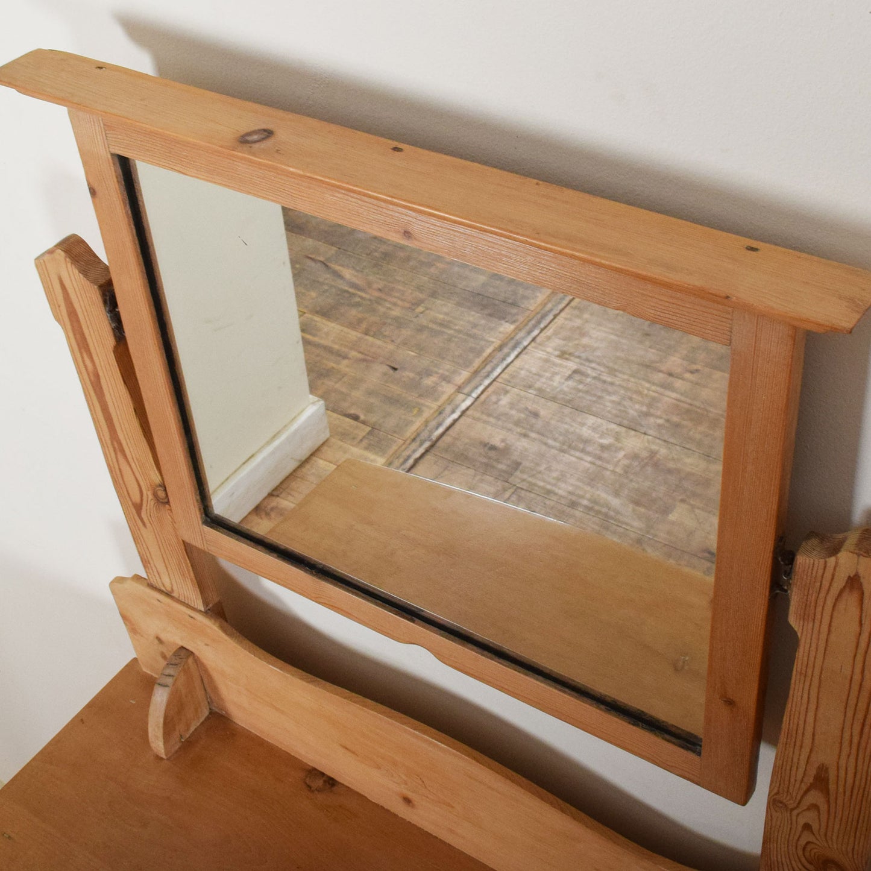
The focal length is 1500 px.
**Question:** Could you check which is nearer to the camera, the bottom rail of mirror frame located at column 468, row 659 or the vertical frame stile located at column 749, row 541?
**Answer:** The vertical frame stile is closer to the camera.

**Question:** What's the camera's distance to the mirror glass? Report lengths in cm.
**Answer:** The mirror glass sits about 113.5 centimeters away.

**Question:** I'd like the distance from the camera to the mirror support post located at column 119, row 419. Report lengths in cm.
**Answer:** It's 129.9 centimeters away.

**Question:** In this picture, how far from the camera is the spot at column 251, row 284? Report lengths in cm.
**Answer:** Looks like 118.2 centimeters.

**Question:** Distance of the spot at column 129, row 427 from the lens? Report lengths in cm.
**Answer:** Estimated at 129.9 centimeters.

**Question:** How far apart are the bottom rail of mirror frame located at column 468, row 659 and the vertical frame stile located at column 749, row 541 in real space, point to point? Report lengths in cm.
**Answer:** Roughly 29.5 centimeters in a straight line.

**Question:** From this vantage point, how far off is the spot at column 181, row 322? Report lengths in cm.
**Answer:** The spot at column 181, row 322 sits about 120.8 centimeters away.

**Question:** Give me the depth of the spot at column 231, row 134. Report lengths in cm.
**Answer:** 104.4 centimeters.

